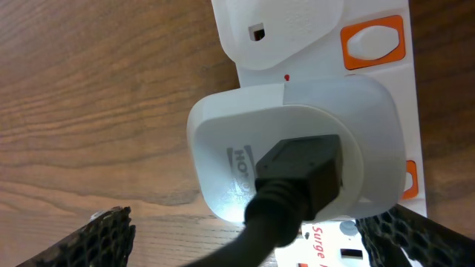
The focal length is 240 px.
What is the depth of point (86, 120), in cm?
18.9
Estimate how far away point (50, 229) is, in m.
0.25
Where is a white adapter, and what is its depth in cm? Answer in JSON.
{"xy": [256, 130], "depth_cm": 7.1}
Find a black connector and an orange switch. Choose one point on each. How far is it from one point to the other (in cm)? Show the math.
Black connector: pixel (297, 170), depth ≈ 4.2 cm
Orange switch: pixel (375, 41), depth ≈ 8.4 cm
Offset across the image ≈ 5.5 cm
Depth offset = 8.4 - 4.2 = 4.2 cm
Distance = sqrt(offset across the image^2 + depth offset^2) = sqrt(5.5^2 + 4.2^2) = 6.9 cm
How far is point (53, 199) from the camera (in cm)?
23.4
